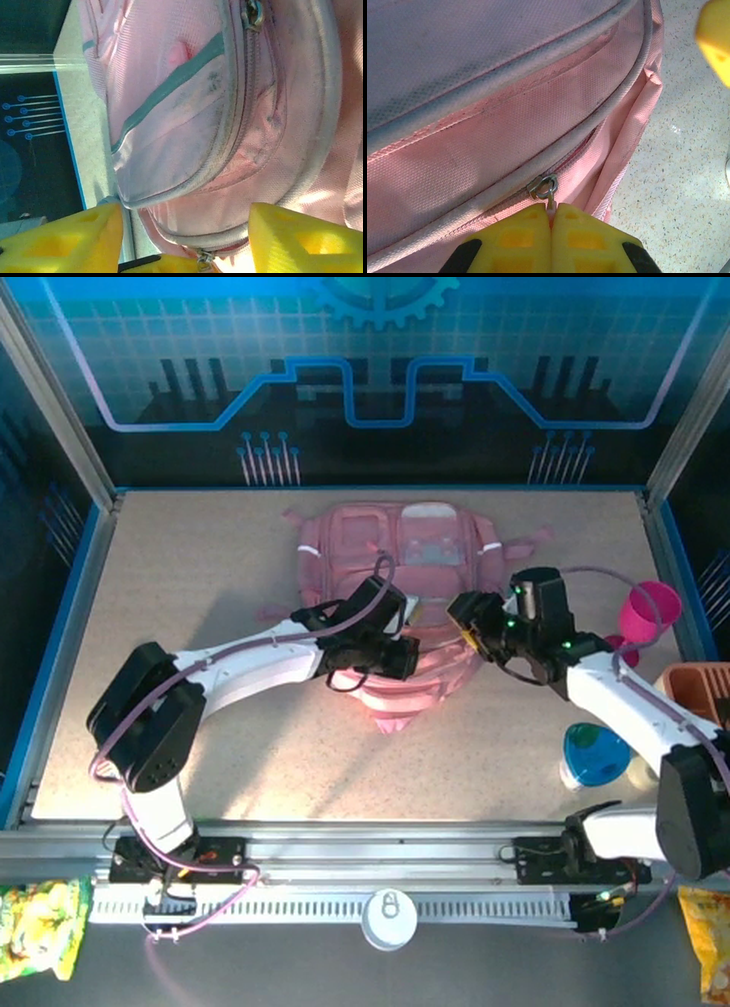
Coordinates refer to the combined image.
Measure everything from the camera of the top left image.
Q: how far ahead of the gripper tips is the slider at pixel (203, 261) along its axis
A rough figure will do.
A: 4 cm
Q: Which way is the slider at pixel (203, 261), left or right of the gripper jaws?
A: Right
